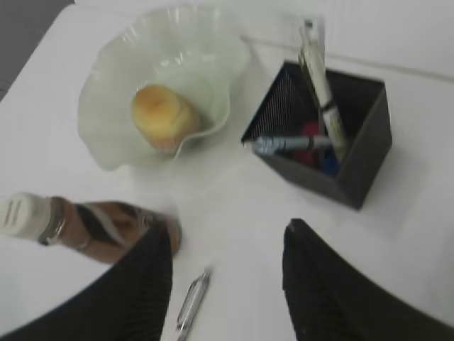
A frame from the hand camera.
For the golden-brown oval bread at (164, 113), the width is 5.6 cm.
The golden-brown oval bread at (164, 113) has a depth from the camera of 33.2 cm.
